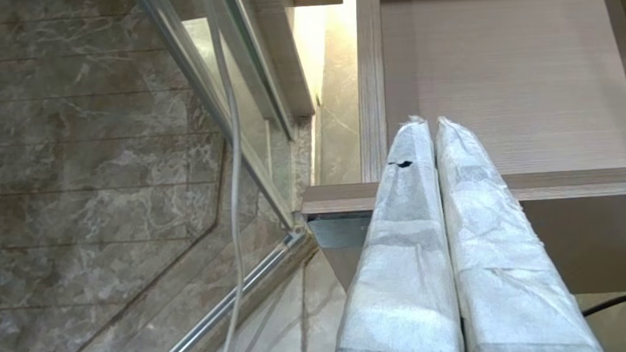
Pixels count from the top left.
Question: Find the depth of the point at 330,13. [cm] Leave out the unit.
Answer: 77.4

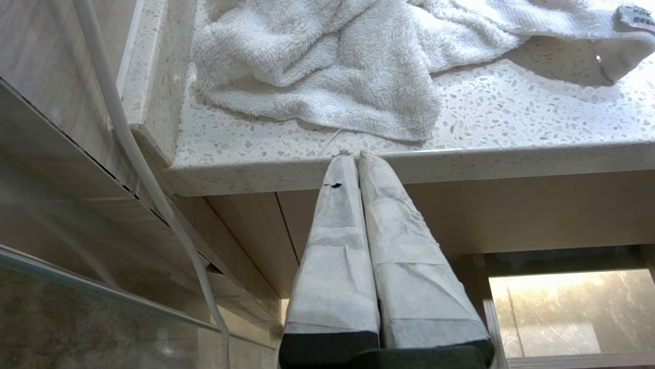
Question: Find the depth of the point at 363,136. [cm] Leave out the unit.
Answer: 21.9

